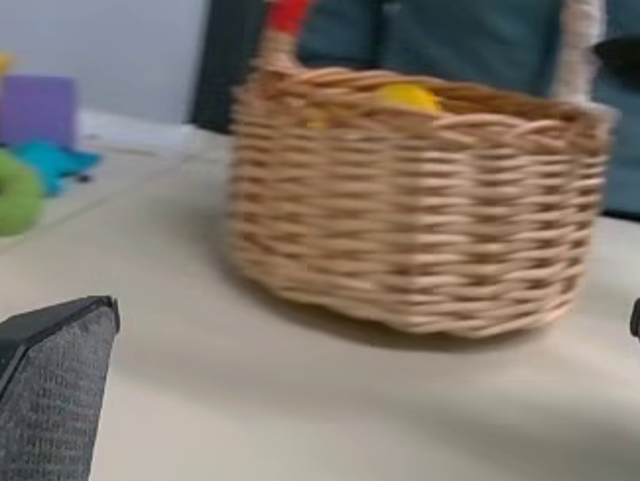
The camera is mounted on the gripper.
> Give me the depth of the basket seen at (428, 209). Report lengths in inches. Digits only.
13.7
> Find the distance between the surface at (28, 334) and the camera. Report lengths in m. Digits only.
0.078
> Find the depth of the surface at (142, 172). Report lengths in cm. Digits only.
60.5
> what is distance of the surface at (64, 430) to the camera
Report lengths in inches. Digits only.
3.2
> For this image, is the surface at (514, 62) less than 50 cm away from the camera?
no
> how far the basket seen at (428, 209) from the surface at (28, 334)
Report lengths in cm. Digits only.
28.3
